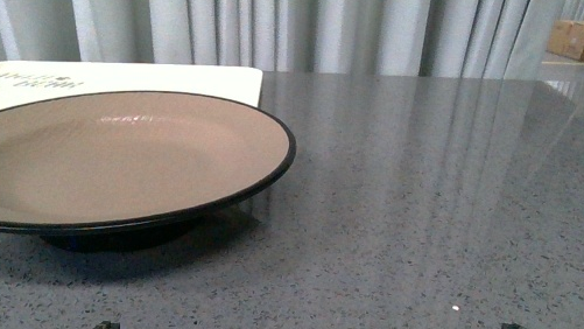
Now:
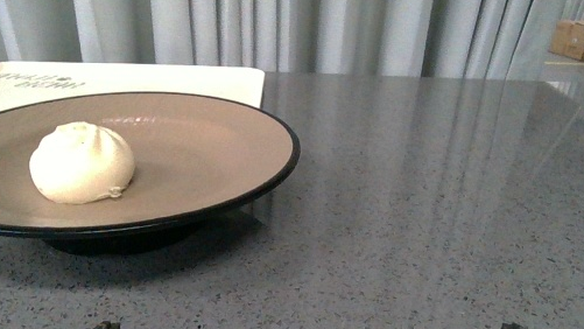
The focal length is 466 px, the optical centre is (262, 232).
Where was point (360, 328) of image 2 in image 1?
[355, 324]
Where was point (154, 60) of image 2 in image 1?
[153, 59]
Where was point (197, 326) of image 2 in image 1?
[193, 321]
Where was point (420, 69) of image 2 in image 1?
[417, 68]
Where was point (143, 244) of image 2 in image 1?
[141, 241]
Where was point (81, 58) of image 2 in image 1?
[79, 58]
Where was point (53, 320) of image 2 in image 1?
[50, 316]
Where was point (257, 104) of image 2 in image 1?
[254, 103]
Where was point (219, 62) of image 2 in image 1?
[218, 61]
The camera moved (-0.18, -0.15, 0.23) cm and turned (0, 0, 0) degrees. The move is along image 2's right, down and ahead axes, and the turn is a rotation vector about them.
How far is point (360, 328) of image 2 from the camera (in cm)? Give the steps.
Match in image 1: (355, 324)
Lens distortion: small
Corrected for the turn = (355, 324) rotated by (0, 0, 0) degrees = (355, 324)
Shift in x = 355 - 360 = -5 px, too small to triangulate
Depth by eye ≈ 21.2 cm
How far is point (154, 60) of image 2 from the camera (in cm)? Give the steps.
Match in image 1: (153, 59)
Lens distortion: small
Corrected for the turn = (153, 59) rotated by (0, 0, 0) degrees = (153, 59)
Shift in x = 153 - 154 = -1 px, too small to triangulate
Depth by eye ≈ 71.6 cm
